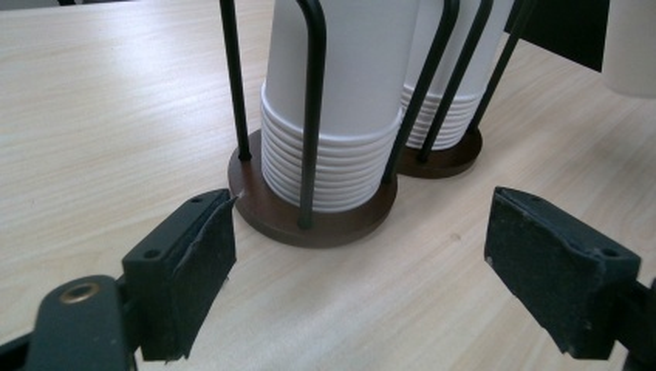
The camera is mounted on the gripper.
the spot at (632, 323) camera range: 61 mm.
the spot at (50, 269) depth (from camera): 161 mm.
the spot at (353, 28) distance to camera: 125 mm.
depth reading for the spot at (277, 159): 178 mm.
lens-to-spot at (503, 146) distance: 283 mm.
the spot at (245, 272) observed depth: 172 mm.
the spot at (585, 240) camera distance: 67 mm.
